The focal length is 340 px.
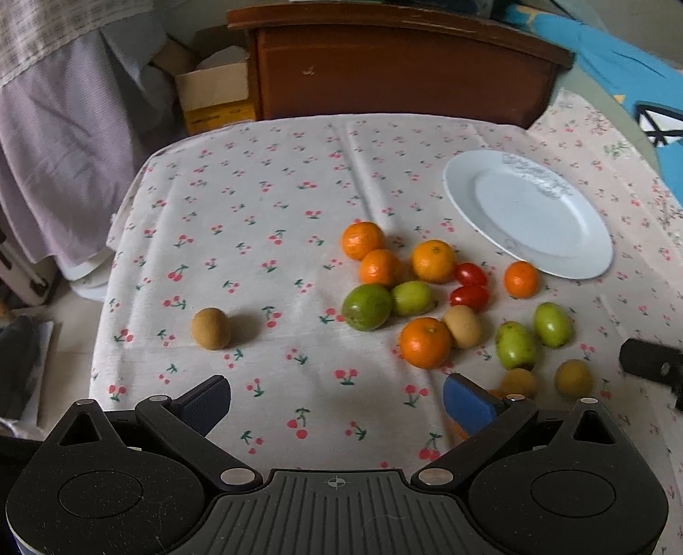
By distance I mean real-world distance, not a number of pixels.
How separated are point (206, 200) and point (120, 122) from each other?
0.279m

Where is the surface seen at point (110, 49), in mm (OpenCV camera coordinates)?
(-338, -345, 324)

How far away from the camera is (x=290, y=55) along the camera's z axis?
1.151ft

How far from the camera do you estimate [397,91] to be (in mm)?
407

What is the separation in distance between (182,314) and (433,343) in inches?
6.66

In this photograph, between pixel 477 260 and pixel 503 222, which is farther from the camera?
pixel 503 222

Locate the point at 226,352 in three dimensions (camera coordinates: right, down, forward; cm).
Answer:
(-7.3, 4.7, 20.2)

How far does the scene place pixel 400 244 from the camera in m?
0.271

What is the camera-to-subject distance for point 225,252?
0.854 feet

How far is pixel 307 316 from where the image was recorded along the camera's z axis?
224 millimetres

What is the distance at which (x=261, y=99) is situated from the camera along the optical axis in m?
0.399

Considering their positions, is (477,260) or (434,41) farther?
(434,41)

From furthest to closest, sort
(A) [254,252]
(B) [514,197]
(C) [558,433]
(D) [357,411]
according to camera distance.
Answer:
1. (B) [514,197]
2. (A) [254,252]
3. (D) [357,411]
4. (C) [558,433]

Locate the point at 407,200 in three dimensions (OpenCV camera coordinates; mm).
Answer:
(62, -74, 312)

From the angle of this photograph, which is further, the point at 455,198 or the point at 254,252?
the point at 455,198

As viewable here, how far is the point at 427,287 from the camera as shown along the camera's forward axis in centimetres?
22.3

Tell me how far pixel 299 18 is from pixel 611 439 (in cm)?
43.4

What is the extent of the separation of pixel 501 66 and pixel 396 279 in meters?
0.389

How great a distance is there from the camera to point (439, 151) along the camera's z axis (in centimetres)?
37.8

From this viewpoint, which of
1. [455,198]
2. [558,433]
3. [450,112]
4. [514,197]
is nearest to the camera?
[558,433]

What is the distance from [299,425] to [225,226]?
18.2cm

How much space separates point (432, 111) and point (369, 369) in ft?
1.292

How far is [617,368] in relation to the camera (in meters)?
0.196
